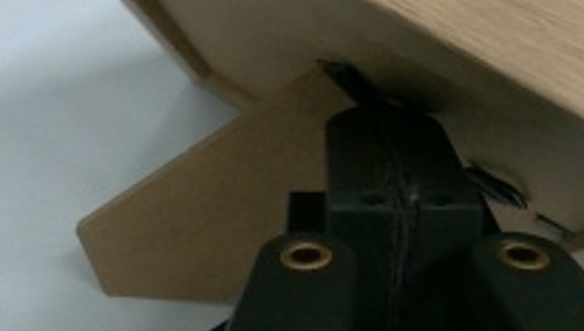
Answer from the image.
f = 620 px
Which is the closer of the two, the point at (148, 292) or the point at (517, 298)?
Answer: point at (517, 298)
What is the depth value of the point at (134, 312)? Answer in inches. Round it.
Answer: 6
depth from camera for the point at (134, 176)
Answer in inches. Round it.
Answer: 7
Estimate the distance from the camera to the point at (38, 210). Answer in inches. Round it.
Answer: 7
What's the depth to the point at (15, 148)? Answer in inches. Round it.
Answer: 7
